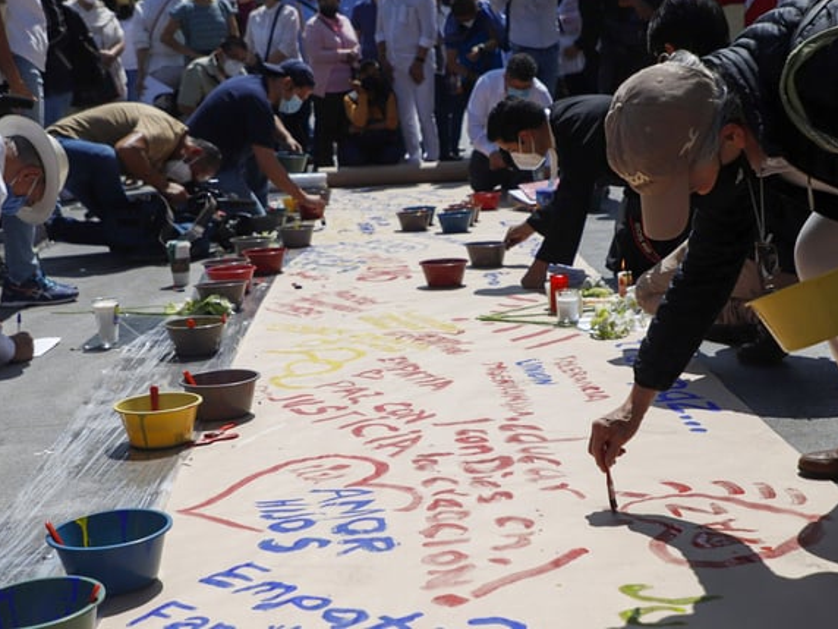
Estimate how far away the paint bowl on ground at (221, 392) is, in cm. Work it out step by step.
Edges: (182, 385), (257, 385)
True size ≈ 22.1 cm
Apparent size = 257 - 182 = 75 px
Focal length ≈ 1250 px
Distance from the camera = focal length · true size / apparent size = 1250 · 22.1 / 75 = 368.3 cm
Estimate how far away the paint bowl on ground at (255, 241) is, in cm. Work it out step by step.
Edges: (233, 246), (277, 235)
True size ≈ 24.6 cm
Apparent size = √((277 - 233)² + (246 - 235)²) = 45 px
Distance from the camera = focal length · true size / apparent size = 1250 · 24.6 / 45 = 683.3 cm
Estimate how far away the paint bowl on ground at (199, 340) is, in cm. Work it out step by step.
Edges: (165, 326), (225, 326)
True size ≈ 21.8 cm
Apparent size = 225 - 165 = 60 px
Distance from the camera = focal length · true size / apparent size = 1250 · 21.8 / 60 = 454.2 cm
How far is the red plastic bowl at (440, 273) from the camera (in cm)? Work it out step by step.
Edges: (419, 265), (466, 265)
True size ≈ 21.9 cm
Apparent size = 466 - 419 = 47 px
Distance from the camera = focal length · true size / apparent size = 1250 · 21.9 / 47 = 582.4 cm
